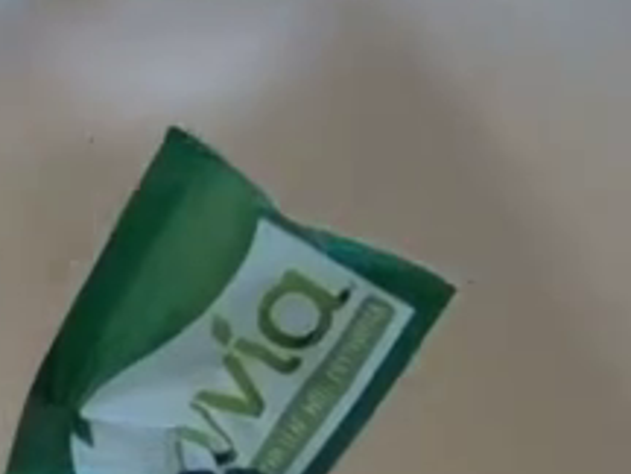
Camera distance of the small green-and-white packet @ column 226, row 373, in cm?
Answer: roughly 12.3 cm
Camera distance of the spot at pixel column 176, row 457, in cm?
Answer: roughly 12.1 cm
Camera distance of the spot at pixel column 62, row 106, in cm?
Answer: roughly 24.1 cm
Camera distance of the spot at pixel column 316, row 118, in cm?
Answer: roughly 23.1 cm
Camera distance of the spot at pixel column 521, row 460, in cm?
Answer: roughly 17.9 cm
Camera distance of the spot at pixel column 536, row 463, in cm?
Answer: roughly 17.9 cm
